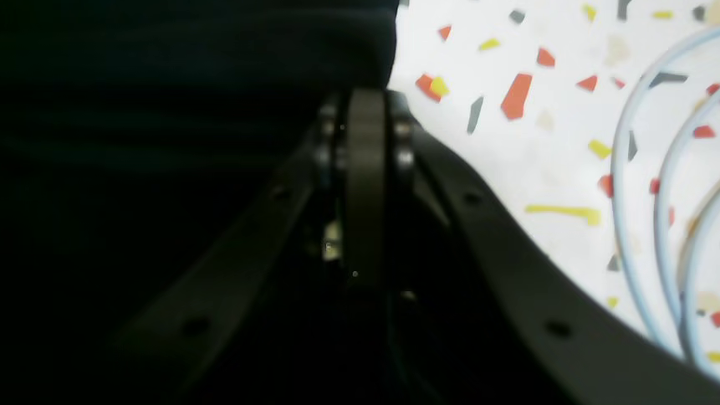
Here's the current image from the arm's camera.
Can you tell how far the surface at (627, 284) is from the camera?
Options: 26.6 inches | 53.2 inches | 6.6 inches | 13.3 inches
6.6 inches
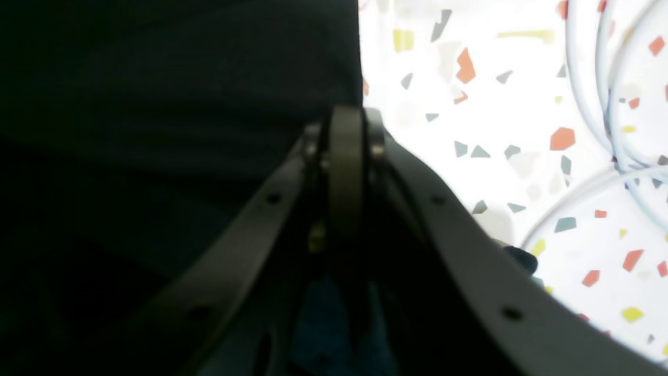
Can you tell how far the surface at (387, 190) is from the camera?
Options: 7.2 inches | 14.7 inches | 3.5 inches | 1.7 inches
3.5 inches
